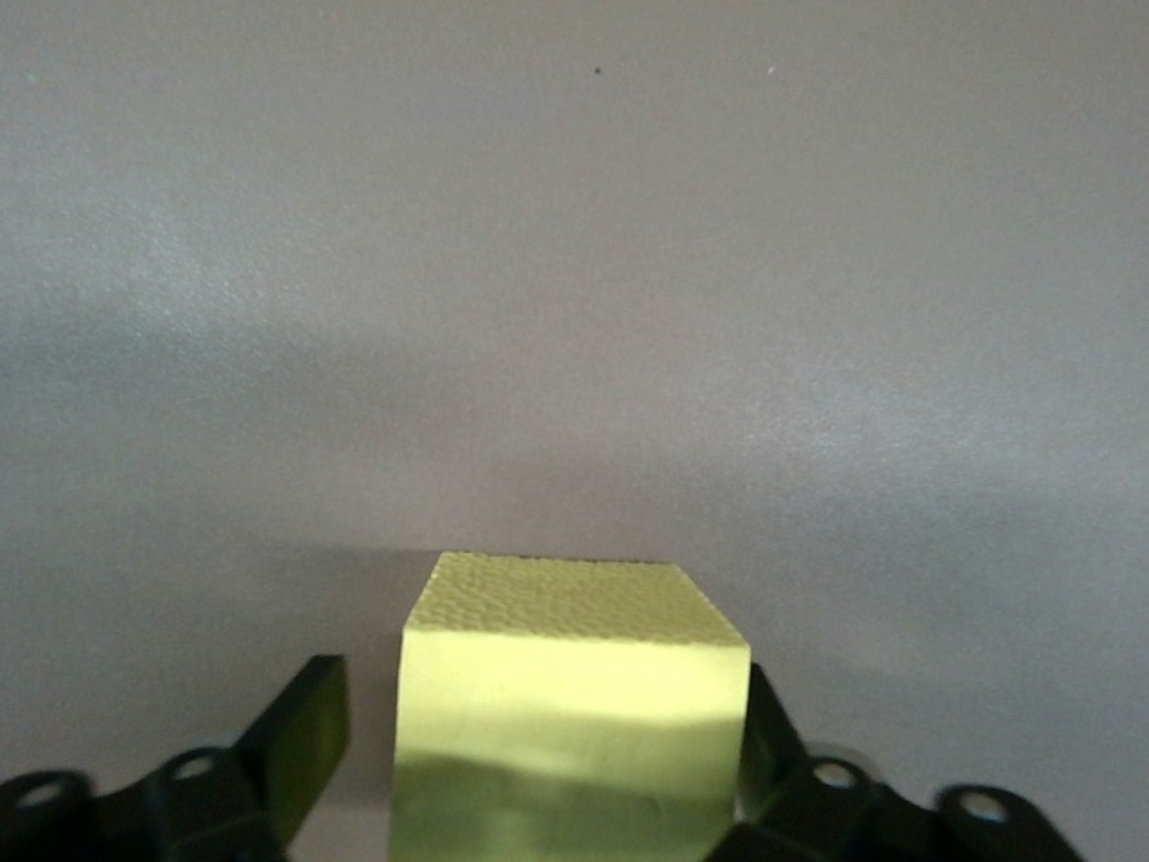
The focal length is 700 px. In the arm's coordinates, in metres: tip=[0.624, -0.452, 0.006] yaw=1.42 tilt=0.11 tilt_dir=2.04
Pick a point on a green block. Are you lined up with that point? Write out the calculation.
Green block: at (571, 692)
Where the gripper would land: (536, 701)
Error right in the image ≈ 0.005 m
Error up in the image ≈ 0.021 m
Image right, in the arm's axes = (cos(yaw), sin(yaw)) = (cos(1.42), sin(1.42)) = (0.150, 0.989)
Image up, in the arm's axes = (-sin(yaw), cos(yaw)) = (-0.989, 0.150)
Move = error right * image right + error up * image up = 0.005 * (0.150, 0.989) + 0.021 * (-0.989, 0.150) = (-0.020, 0.008) m
New position = tip + move = (0.624, -0.452) + (-0.020, 0.008) = (0.604, -0.444) m
Length of the move = sqrt((-0.020)^2 + 0.008^2) = 0.022 m
Lined up (within 0.02 m)? 0.022 >= 0.02, so no
